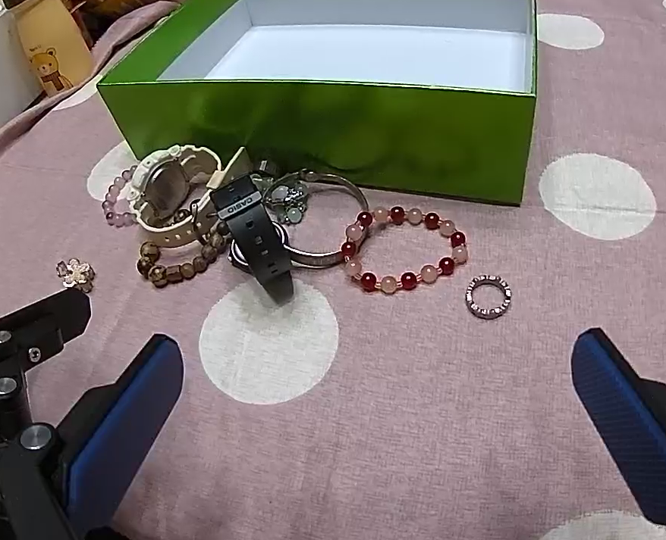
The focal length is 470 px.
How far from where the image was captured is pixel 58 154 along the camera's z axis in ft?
1.193

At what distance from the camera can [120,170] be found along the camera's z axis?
32.8cm

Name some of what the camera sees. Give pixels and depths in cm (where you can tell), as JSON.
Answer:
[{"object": "black watch", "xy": [258, 234], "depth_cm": 19.6}, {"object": "cream watch", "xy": [174, 188], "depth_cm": 27.7}, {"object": "gold flower brooch", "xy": [76, 273], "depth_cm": 26.0}, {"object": "silver ring", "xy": [489, 296]}, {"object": "silver bangle", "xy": [322, 234]}, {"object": "empty green box", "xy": [326, 135], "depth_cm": 24.4}]

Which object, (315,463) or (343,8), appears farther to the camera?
(343,8)

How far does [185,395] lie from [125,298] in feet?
0.254

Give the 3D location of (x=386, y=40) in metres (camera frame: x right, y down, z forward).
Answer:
(0.043, -0.194, 0.361)

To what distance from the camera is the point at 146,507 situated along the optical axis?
18.5 cm

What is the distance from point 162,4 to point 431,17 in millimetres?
353

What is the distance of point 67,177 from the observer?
340 mm

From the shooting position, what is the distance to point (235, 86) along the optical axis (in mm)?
233

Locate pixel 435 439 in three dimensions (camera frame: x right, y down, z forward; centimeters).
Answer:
(4.1, 7.2, 18.4)

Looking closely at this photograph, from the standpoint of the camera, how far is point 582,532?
14.5cm

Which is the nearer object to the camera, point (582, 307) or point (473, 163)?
point (582, 307)

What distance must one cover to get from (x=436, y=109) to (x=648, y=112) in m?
0.188

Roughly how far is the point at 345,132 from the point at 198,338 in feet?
0.433

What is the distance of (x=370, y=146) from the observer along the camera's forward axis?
0.784 ft

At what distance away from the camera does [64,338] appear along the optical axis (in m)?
0.147

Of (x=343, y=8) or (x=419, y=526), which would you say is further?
(x=343, y=8)
